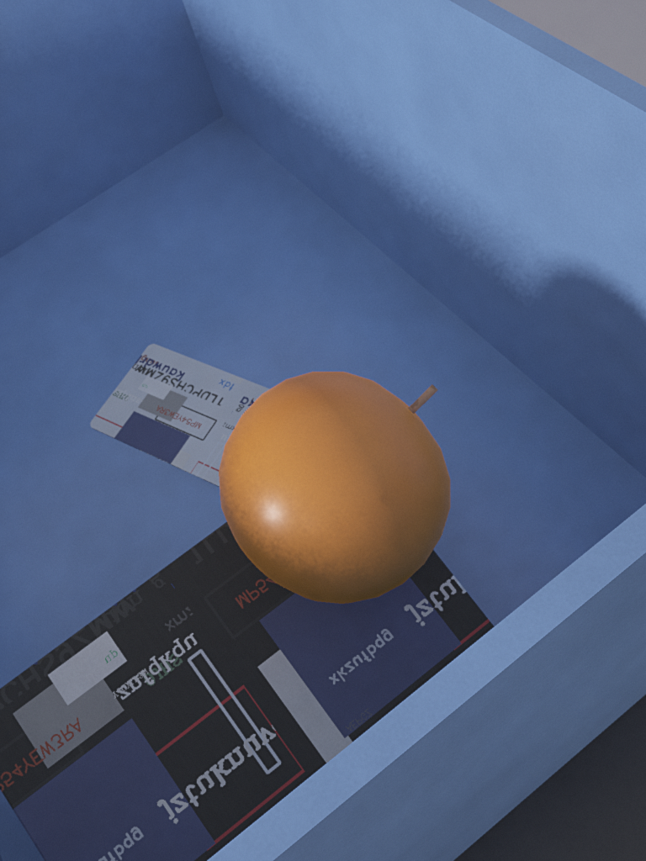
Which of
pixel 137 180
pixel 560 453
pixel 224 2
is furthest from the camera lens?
pixel 137 180

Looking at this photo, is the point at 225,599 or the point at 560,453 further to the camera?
the point at 560,453

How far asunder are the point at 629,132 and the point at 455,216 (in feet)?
0.393

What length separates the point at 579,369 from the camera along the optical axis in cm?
34.0

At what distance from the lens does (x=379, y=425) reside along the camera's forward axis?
24.0cm

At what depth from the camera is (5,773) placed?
0.278 metres

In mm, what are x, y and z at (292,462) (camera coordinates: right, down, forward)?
(-8, 9, 235)

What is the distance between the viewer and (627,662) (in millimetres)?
239

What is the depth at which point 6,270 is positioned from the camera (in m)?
0.491

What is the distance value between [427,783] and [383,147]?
0.266 m

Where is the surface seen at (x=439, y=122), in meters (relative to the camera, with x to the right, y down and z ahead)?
(0.042, -0.112, 0.314)

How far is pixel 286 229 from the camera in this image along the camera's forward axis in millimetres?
463

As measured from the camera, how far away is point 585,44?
147.7cm

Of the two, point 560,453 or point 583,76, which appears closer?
point 583,76

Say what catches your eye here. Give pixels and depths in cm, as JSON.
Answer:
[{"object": "card", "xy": [177, 410], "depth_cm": 41.4}]

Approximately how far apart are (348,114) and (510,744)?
271 millimetres

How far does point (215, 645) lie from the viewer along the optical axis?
290mm
